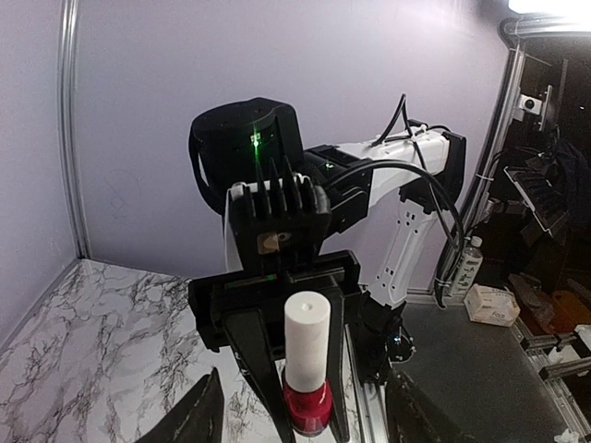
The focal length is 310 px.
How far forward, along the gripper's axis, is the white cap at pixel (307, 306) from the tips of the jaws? 0.016 m along the approach axis.
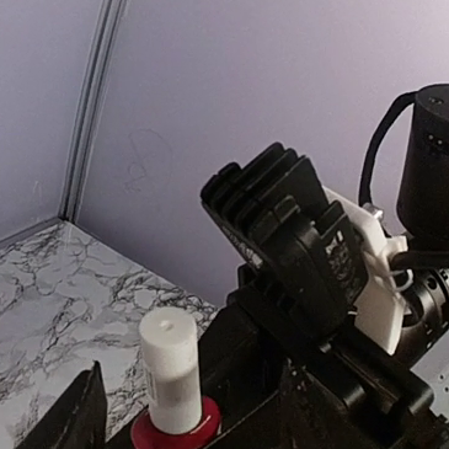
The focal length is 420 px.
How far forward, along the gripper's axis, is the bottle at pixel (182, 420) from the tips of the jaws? 0.007 m along the approach axis.
